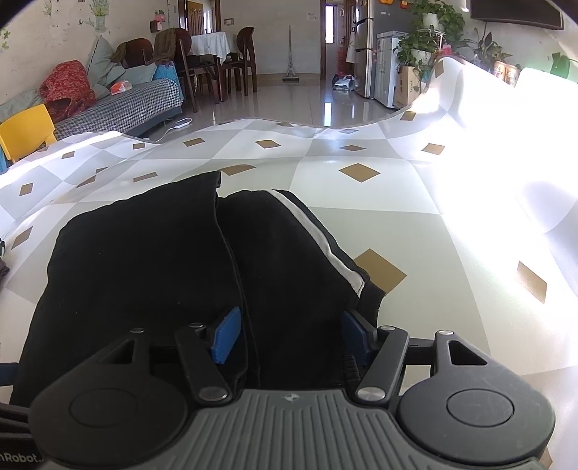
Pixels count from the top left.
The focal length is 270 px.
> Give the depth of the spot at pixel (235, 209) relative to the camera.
The spot at pixel (235, 209) sits about 172 mm away.
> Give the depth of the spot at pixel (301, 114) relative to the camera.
The spot at pixel (301, 114) sits about 2015 mm away.
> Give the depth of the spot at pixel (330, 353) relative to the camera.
The spot at pixel (330, 353) sits about 134 mm away.
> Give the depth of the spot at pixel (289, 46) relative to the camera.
The spot at pixel (289, 46) sits about 3617 mm away.
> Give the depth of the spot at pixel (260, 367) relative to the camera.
The spot at pixel (260, 367) sits about 128 mm away.
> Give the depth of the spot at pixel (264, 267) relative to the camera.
The spot at pixel (264, 267) sits about 156 mm away.
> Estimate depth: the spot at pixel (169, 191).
183 mm.
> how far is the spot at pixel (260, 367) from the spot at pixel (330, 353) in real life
Looks like 37 mm.
